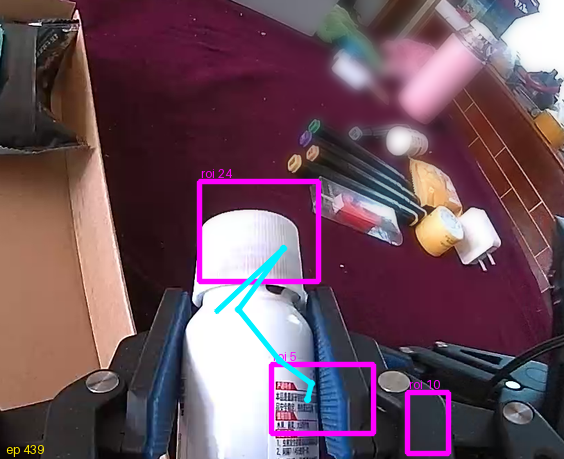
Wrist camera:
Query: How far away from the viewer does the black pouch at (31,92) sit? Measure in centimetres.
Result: Roughly 17.6 cm
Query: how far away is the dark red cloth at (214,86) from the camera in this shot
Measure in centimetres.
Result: Roughly 35.1 cm
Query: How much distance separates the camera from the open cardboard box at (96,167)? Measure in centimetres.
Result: Roughly 18.6 cm
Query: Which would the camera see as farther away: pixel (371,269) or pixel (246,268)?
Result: Pixel (371,269)
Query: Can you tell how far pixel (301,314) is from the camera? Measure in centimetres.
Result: Roughly 11.0 cm
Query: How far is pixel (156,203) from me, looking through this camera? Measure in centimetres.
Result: Roughly 24.3 cm
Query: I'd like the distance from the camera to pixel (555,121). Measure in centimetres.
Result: Roughly 97.3 cm
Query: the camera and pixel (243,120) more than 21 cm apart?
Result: Yes
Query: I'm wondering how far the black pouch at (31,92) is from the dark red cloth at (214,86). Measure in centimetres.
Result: Roughly 19.5 cm
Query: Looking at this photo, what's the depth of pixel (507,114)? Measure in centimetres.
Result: Roughly 109.3 cm
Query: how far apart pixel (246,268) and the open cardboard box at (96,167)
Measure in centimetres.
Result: Roughly 11.9 cm
